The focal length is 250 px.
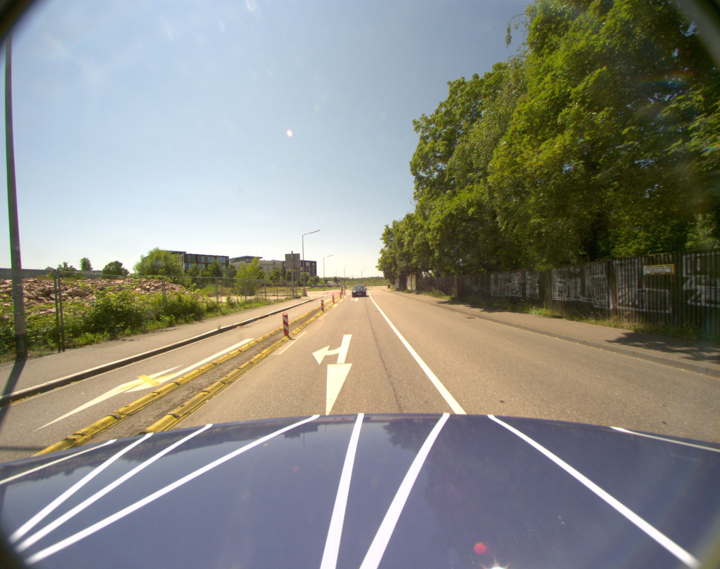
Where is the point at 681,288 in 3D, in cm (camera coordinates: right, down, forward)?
(782, 2, 617)

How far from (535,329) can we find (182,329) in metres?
12.8

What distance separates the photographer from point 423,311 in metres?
14.8

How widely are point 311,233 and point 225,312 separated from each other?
72.2 ft

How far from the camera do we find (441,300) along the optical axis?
818 inches

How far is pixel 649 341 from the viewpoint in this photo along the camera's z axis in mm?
6214

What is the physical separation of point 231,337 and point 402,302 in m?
14.3

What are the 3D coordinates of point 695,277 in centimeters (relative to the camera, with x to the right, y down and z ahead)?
(785, -22, 595)

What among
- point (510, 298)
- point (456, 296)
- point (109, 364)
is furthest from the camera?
point (456, 296)

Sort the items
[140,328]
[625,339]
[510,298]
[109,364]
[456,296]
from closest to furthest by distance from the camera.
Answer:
1. [109,364]
2. [625,339]
3. [140,328]
4. [510,298]
5. [456,296]

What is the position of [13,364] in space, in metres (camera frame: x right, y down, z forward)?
(-7.48, 1.65, 5.44)

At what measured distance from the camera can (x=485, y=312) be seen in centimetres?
1242

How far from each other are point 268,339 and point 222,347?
50.3 inches

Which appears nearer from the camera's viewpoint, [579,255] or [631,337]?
[631,337]

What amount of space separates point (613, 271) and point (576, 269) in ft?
4.35

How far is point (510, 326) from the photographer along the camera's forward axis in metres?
8.68

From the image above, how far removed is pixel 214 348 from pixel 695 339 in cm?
1211

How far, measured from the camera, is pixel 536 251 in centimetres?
927

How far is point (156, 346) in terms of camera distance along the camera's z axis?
7.29 meters

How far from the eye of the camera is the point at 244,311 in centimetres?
1554

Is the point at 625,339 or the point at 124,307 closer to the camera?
the point at 625,339

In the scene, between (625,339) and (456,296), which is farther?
(456,296)

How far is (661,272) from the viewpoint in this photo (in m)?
6.53
